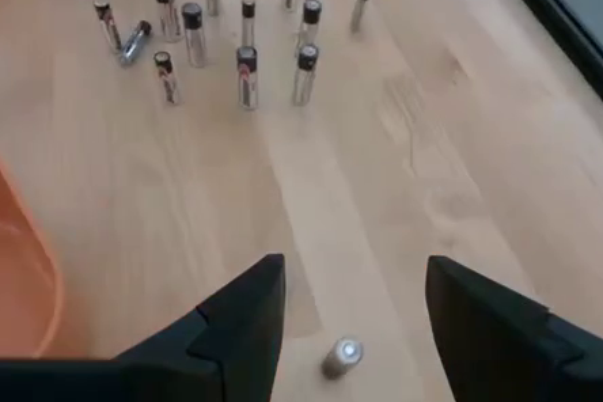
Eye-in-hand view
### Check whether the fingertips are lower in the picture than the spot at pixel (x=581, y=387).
No.

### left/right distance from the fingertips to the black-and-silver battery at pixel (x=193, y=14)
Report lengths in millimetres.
About 100 mm to the left, I think.

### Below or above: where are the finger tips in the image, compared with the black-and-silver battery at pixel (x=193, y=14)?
The finger tips appear below the black-and-silver battery at pixel (x=193, y=14) in the image.

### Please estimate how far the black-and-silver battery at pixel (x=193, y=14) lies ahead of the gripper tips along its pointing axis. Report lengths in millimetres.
241 mm from the fingertips.

